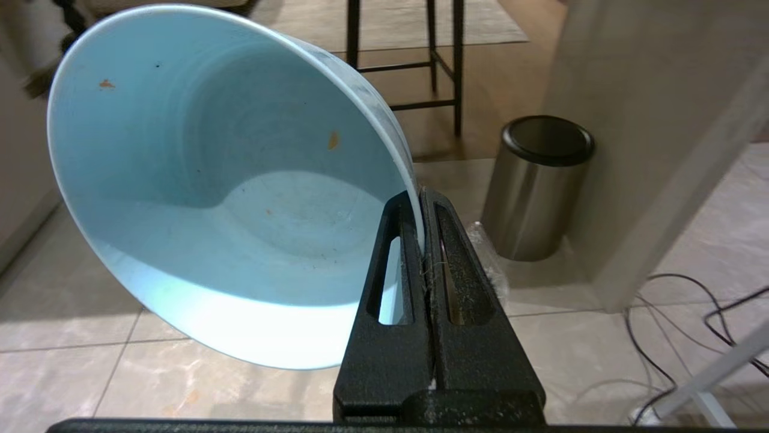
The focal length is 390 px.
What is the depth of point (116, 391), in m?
0.80
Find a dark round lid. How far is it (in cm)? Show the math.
Position in the image: (545, 139)
Opposite edges: (503, 141), (593, 141)
Size in pixels = 593 - 503 = 90 px
True size ≈ 19.5 cm
Depth = focal length · true size / size in pixels = 390 · 19.5 / 90 = 84.5 cm
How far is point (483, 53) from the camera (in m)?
2.04
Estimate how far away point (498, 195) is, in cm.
96.2
